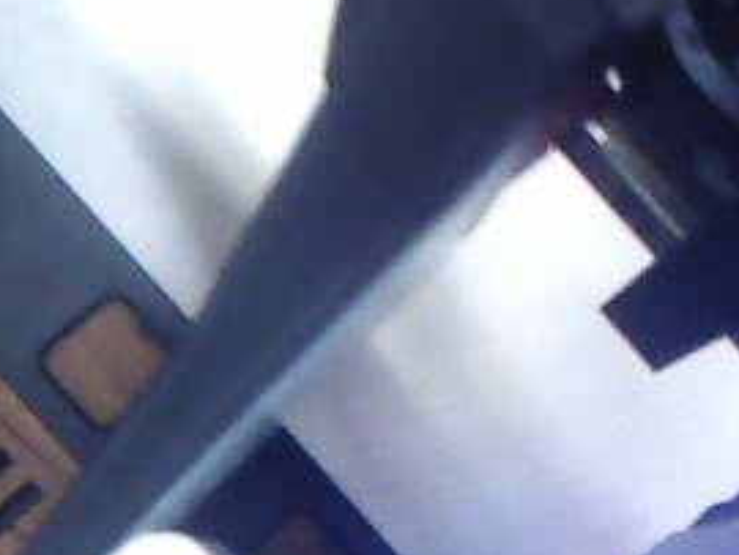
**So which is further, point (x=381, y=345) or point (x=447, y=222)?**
point (x=381, y=345)

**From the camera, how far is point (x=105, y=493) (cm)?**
11.5

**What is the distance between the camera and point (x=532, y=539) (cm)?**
22.8

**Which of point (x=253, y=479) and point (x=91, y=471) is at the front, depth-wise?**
point (x=91, y=471)

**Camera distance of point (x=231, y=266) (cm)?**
11.6

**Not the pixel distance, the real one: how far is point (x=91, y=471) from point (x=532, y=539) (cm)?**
12.8

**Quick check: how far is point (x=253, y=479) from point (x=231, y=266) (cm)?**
8.3

